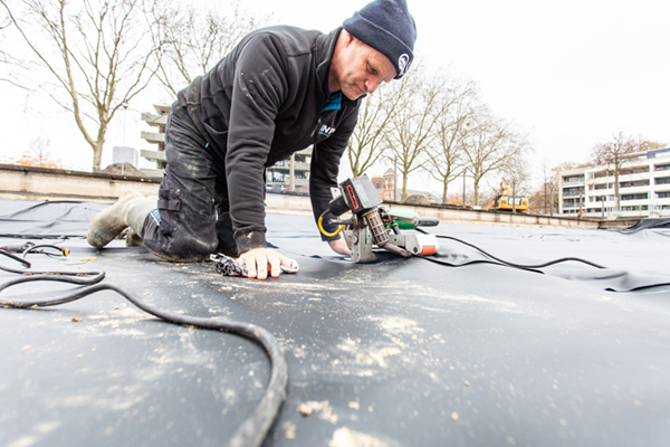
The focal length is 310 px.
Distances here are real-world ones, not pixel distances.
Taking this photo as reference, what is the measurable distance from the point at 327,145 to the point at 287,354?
1486 mm

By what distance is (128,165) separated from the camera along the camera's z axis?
9945mm

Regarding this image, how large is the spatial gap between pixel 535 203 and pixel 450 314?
151 ft

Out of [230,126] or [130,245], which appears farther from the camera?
[130,245]

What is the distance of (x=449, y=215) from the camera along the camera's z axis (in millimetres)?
10578

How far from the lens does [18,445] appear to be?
0.89 feet

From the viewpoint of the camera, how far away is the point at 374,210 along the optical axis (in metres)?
1.43

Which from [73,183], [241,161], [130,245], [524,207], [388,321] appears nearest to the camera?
[388,321]

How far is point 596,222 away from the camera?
13602 mm

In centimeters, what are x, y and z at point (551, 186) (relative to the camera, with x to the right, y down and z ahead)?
(2305, -399, 3272)

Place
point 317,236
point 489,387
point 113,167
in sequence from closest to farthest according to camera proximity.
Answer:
point 489,387 → point 317,236 → point 113,167

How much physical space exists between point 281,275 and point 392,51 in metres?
0.90

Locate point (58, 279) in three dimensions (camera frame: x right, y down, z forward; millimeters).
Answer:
(-724, 148, 803)

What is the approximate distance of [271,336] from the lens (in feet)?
1.54

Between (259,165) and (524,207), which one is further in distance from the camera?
(524,207)

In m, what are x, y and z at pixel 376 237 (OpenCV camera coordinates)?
(0.20, 0.07, 1.43)

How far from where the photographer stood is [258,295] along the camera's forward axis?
0.83 meters

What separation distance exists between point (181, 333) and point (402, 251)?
1.10m

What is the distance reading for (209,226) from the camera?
1.63 m

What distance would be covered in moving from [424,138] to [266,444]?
17.8 m

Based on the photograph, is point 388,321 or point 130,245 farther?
point 130,245

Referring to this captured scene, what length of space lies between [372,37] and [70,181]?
21.9ft

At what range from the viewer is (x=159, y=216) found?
1541mm
